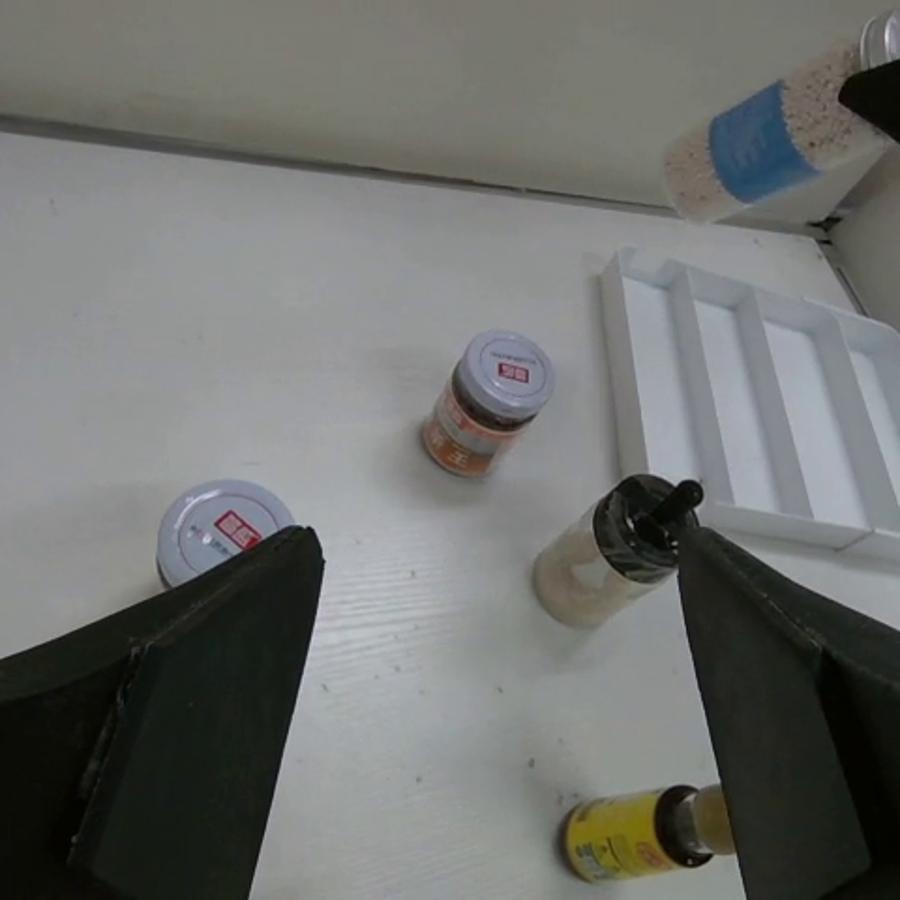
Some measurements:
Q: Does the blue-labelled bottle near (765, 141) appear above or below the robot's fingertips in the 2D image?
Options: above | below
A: above
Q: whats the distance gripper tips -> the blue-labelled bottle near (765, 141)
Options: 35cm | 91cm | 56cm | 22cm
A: 35cm
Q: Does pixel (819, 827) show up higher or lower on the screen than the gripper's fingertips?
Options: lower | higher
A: lower
